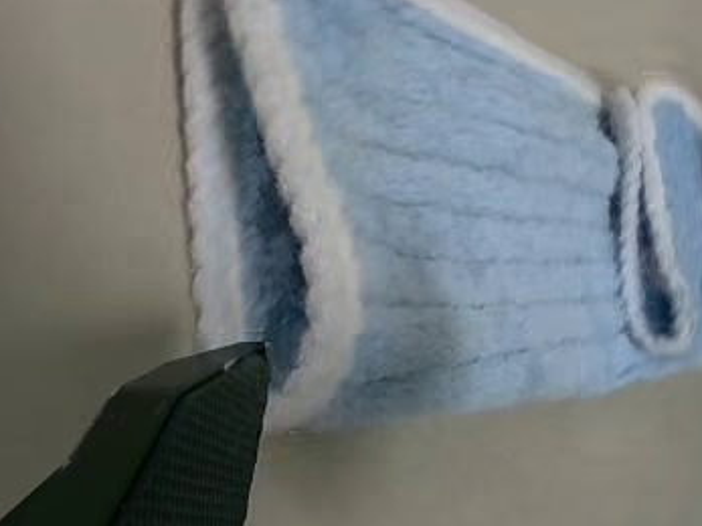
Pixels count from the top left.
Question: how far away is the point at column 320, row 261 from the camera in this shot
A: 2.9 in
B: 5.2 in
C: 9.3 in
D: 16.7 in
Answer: B

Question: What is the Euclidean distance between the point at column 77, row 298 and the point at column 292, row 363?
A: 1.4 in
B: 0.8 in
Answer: A

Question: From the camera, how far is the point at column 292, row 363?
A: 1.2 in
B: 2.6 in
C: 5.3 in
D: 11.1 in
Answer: C

